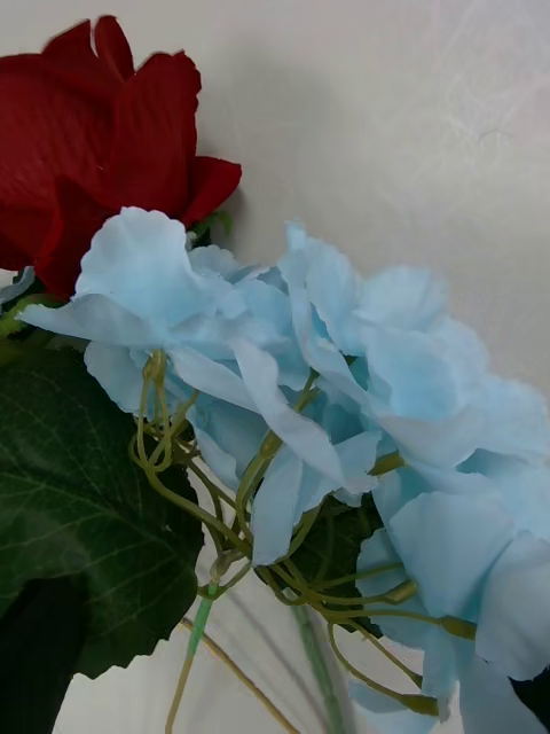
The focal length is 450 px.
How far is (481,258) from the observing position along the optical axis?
150 millimetres

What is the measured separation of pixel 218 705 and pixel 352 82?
0.265 metres

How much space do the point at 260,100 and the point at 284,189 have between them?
33mm

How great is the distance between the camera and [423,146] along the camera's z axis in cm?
15.0

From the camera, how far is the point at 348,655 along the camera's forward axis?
0.185m

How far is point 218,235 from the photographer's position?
0.174 meters

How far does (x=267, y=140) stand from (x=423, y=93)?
0.054m

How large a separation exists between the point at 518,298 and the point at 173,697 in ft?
0.756

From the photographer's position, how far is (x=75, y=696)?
0.754ft

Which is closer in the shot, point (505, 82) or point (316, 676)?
point (505, 82)

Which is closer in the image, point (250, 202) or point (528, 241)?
point (528, 241)

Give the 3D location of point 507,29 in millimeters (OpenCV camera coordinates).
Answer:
(74, -105, 139)

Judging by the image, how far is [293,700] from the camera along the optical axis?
19.5 cm

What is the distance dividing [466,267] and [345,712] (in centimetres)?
18.7

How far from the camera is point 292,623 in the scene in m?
0.189

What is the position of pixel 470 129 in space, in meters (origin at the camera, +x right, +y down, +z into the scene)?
(0.065, -0.078, 0.145)

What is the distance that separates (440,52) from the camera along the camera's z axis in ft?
0.473

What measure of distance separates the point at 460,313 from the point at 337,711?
0.567 feet

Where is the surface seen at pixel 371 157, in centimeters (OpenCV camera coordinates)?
(3.5, -7.3, 15.4)

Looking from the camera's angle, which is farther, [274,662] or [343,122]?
[274,662]

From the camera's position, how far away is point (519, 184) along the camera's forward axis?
0.144 metres
